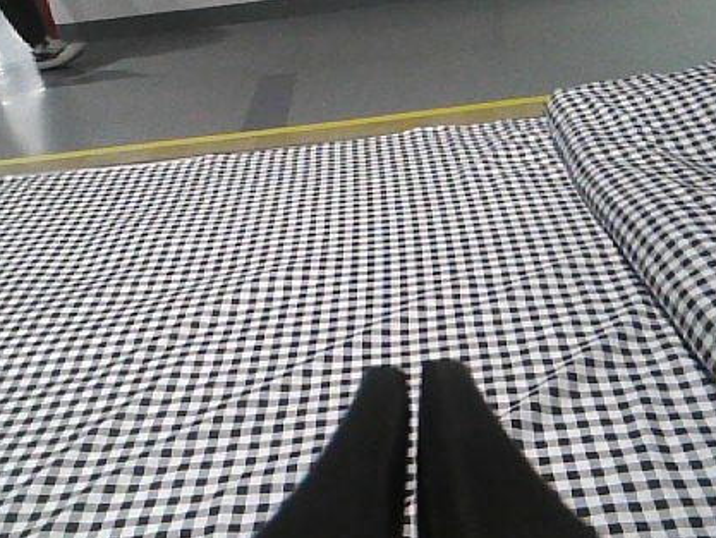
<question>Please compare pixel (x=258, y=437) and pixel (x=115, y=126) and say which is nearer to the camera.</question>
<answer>pixel (x=258, y=437)</answer>
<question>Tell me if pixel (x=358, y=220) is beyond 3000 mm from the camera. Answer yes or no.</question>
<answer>no</answer>
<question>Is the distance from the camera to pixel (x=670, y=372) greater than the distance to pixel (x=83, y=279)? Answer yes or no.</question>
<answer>no</answer>
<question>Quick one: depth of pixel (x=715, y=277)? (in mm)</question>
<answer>826 mm</answer>
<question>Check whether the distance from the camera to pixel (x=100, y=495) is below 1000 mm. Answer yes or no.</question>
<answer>yes</answer>
